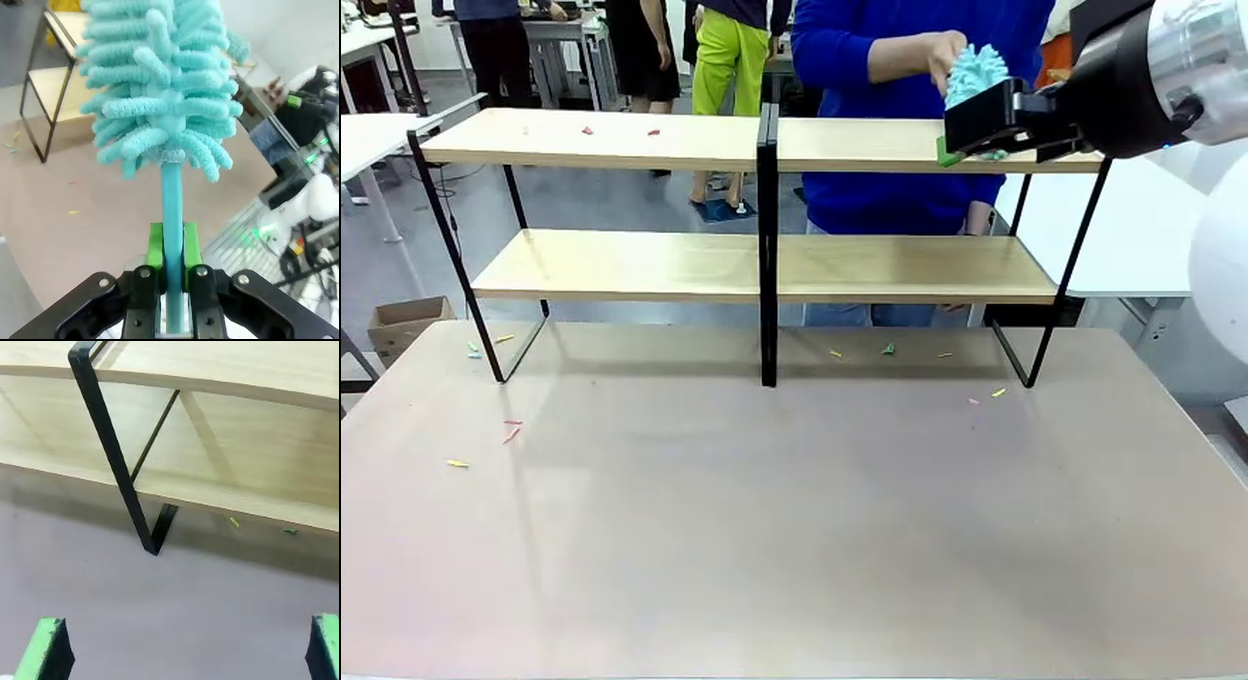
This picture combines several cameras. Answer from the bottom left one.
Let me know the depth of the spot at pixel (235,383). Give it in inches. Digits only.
12.7

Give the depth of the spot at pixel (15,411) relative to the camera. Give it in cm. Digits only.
64.4

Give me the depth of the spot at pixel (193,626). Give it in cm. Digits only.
56.7

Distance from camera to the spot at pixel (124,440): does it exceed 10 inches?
Yes

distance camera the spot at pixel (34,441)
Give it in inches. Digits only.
23.2

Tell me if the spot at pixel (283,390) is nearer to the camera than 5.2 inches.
No

